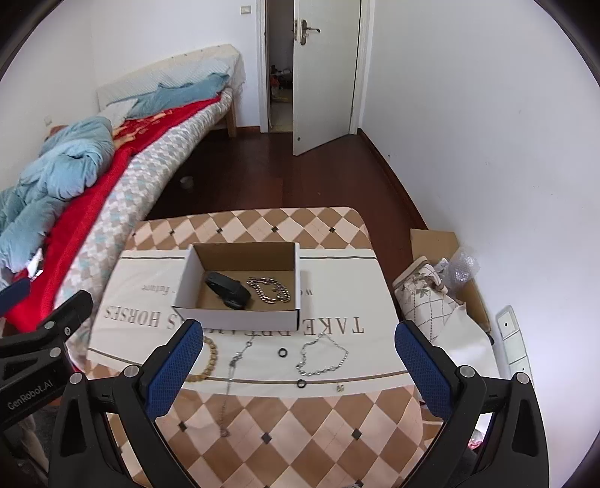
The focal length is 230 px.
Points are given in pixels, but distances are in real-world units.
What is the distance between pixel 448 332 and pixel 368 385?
1.510 ft

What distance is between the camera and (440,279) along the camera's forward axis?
2.272 feet

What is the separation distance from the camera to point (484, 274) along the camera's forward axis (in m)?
0.641

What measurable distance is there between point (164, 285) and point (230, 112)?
6.456ft

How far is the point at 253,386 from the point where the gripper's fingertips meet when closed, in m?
0.226

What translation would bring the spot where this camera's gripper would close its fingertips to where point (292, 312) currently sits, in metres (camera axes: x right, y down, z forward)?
(-0.009, 0.038, 0.165)

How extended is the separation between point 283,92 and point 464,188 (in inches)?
150.56

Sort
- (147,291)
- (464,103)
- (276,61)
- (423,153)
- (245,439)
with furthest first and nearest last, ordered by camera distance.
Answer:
(276,61) > (423,153) > (464,103) > (147,291) > (245,439)

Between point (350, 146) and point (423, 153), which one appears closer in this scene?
point (423, 153)

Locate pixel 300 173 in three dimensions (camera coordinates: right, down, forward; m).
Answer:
(0.016, -0.544, 1.486)

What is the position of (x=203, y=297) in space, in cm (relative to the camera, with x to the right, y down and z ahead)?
(-16.5, 7.3, 37.4)

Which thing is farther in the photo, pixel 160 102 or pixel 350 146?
pixel 350 146

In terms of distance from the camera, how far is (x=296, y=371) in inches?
11.92

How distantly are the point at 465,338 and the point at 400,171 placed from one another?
112.4 centimetres

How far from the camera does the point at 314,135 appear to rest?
168.1cm

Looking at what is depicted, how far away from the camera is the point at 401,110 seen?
1.163 meters

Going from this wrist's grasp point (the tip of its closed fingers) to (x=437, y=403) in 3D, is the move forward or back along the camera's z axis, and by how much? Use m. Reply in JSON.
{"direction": "back", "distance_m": 0.069}

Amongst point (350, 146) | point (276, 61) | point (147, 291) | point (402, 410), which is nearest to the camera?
point (402, 410)

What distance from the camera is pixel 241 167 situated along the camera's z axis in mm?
1548

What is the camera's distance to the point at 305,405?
27.1 centimetres

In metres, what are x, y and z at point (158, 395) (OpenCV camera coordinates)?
(-0.050, 0.049, 0.059)

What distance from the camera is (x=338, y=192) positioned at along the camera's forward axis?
136.5cm

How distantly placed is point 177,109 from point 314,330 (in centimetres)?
165.4

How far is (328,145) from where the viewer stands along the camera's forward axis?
182.9 centimetres

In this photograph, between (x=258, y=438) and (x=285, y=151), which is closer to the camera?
(x=258, y=438)

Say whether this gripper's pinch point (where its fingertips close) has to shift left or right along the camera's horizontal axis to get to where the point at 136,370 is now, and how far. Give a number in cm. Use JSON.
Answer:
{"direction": "left", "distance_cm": 6.1}

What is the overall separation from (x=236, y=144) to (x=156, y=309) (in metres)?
1.854
